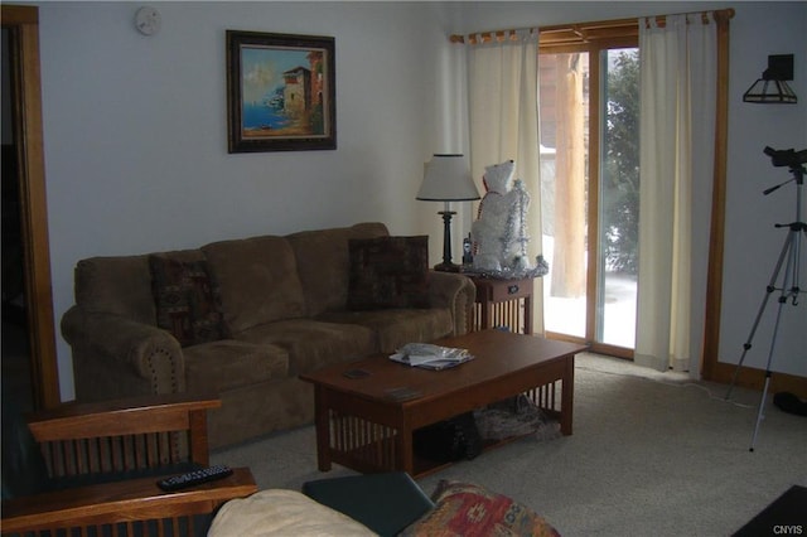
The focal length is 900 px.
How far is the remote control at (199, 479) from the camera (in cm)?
237.3
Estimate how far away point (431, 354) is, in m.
4.020
